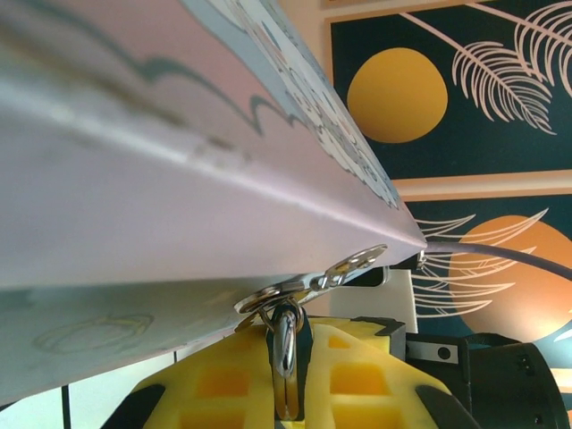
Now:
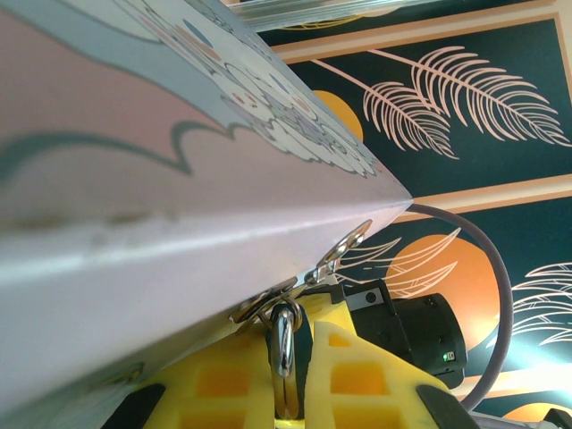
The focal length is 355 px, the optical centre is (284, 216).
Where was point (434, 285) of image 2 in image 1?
[505, 269]
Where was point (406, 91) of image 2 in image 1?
[505, 53]
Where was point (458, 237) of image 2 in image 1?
[542, 221]
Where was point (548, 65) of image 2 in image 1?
out of view
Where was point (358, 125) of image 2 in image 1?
[444, 90]
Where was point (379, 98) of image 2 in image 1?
[472, 60]
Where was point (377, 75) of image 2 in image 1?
[473, 33]
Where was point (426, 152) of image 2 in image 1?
[518, 124]
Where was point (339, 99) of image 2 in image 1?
[425, 59]
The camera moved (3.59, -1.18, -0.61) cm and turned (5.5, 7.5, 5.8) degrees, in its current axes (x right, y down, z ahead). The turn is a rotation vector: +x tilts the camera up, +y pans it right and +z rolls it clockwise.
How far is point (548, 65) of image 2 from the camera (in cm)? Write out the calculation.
In image 1: out of view, so can't triangulate
Depth by eye ~ 68.4 cm
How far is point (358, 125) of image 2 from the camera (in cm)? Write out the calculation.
In image 1: (444, 90)
Lens distortion: small
With the camera's turn undone = (444, 90) rotated by (-5.5, -7.5, -5.8) degrees = (377, 120)
Shift in x = 377 - 358 = 19 px
Pixels from centre = 377 - 284 = 93 px
Depth = (focal length * move right - pixels from centre * move ahead) / shift = (355 * 3.59 - 93 * (-0.61)) / 19 = (1274.45 - (-56.73)) / 19 = 1331.18 / 19 = 70.1 cm
